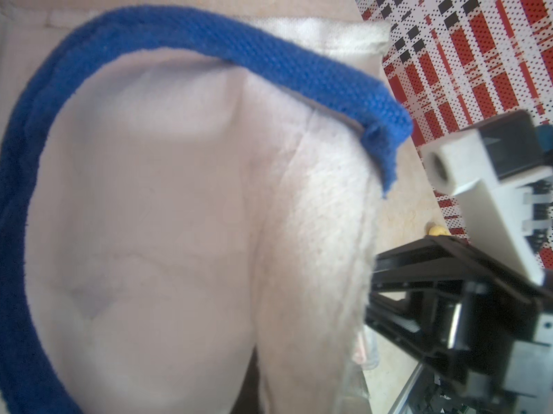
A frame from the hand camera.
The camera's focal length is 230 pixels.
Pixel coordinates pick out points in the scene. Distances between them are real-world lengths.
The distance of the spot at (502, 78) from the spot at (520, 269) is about 526 mm.
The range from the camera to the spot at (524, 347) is 115 mm.
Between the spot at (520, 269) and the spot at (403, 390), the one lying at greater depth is the spot at (403, 390).
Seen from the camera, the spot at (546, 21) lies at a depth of 396 mm.
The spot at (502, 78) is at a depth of 459 mm.
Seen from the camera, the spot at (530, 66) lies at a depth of 427 mm.
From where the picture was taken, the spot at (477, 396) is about 131 mm away.
